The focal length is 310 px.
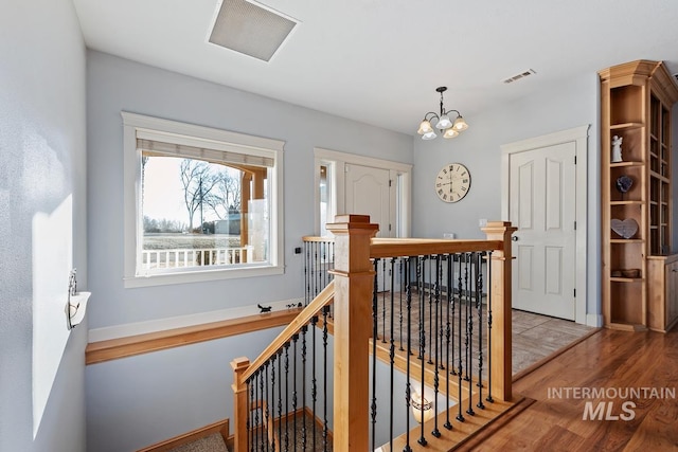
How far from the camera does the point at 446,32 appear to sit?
2568 millimetres

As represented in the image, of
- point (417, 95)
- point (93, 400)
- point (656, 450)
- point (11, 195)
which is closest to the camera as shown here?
point (11, 195)

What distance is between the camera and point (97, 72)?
2.89 m

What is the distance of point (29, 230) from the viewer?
1321mm

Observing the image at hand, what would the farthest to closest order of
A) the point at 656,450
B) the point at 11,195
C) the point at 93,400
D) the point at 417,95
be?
the point at 417,95
the point at 93,400
the point at 656,450
the point at 11,195

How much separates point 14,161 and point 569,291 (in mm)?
4524

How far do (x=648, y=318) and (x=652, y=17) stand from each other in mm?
2757

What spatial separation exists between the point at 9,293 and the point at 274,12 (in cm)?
238

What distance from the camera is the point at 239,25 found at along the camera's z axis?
254cm

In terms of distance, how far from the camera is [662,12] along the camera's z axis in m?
2.32

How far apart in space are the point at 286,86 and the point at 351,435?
11.4 feet

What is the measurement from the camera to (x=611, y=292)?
3.27m

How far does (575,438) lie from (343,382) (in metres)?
1.28

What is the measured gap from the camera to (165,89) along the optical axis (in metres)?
3.23

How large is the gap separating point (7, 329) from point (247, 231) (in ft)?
9.09

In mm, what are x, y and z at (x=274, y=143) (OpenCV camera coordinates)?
(-812, -1047, 3900)

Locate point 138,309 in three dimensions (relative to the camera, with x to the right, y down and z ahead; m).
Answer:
(-2.01, 0.84, 3.08)

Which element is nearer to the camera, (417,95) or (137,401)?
(137,401)

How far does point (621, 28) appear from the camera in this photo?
8.23 ft

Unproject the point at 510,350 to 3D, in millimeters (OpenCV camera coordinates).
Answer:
(1013, 740, 1821)

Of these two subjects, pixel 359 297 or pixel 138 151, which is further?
pixel 138 151

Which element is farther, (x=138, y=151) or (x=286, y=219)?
(x=286, y=219)

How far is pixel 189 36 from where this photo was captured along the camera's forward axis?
8.74 ft
